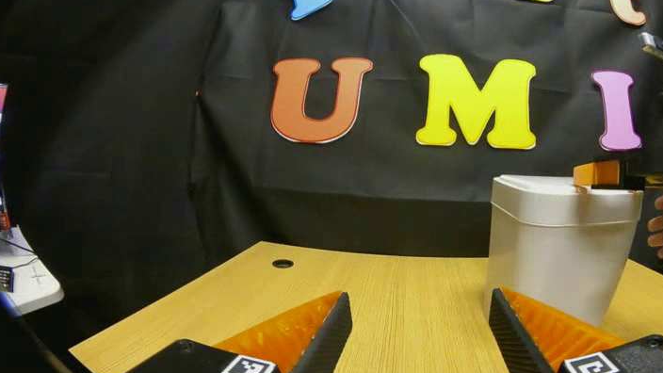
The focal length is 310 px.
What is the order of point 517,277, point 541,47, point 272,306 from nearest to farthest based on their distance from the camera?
point 517,277 < point 272,306 < point 541,47

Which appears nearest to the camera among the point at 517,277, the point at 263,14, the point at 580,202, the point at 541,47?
the point at 580,202

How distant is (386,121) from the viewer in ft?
2.522

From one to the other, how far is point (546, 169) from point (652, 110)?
0.468m

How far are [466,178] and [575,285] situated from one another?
49.1 centimetres

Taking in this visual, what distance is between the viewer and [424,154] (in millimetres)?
746

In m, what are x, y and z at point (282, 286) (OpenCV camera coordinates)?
(-0.111, 0.226, 0.580)

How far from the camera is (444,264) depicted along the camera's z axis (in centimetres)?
68.4

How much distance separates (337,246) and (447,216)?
1.020 ft

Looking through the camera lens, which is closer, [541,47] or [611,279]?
[611,279]

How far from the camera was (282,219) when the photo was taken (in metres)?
0.842

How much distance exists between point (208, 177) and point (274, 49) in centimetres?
47.1

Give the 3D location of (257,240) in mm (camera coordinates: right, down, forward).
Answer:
(-231, 182, 885)

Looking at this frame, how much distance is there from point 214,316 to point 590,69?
1168 mm

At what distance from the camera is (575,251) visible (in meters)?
0.253

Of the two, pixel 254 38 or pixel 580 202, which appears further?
pixel 254 38

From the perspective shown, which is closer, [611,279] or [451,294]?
[611,279]

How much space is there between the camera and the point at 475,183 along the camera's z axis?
71.0 cm

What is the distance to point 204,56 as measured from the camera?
2.748 feet

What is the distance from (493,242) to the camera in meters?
0.407

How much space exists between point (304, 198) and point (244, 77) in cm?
44.6

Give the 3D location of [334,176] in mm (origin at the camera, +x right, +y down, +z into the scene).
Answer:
(8, -29, 795)

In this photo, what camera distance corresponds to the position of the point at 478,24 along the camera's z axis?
27.27 inches
